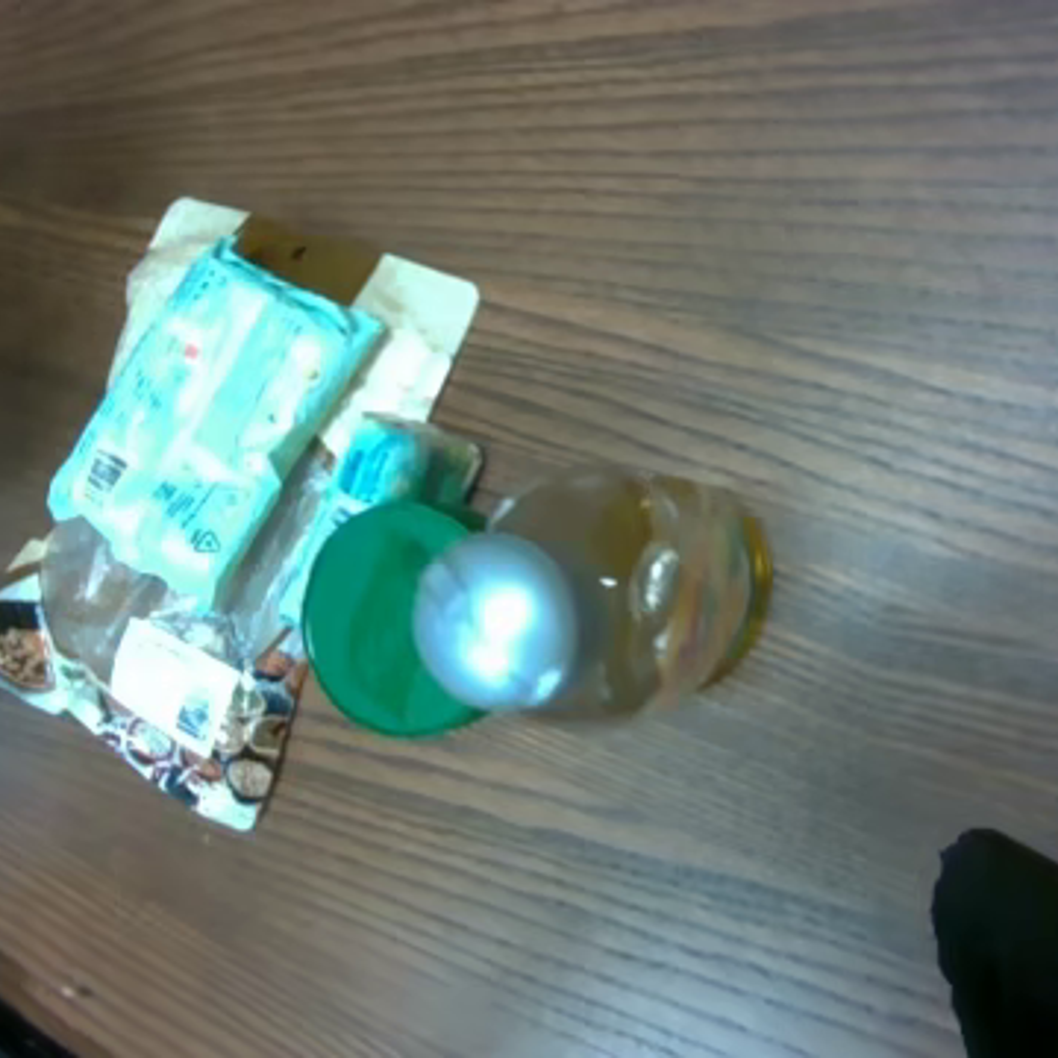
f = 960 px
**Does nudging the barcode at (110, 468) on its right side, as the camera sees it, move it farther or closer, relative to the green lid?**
farther

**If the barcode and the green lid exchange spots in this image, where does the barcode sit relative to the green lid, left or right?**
right

